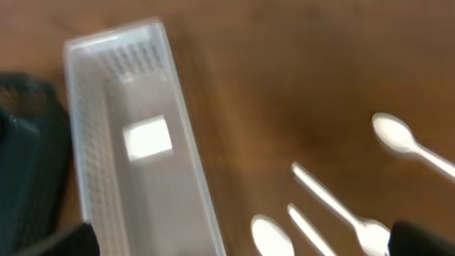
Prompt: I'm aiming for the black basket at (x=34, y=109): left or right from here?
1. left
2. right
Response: 1.

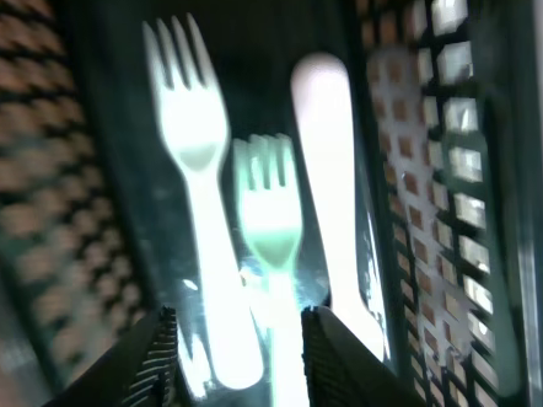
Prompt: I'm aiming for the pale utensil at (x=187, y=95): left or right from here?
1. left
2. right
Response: 1.

